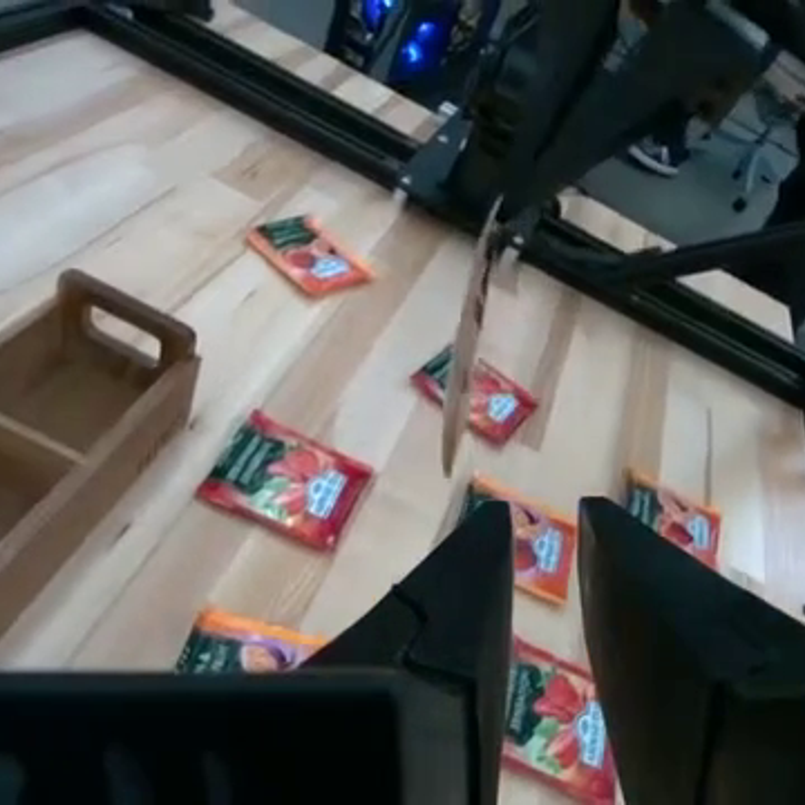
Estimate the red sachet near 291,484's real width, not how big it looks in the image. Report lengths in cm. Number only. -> 7.4
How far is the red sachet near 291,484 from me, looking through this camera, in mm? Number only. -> 386
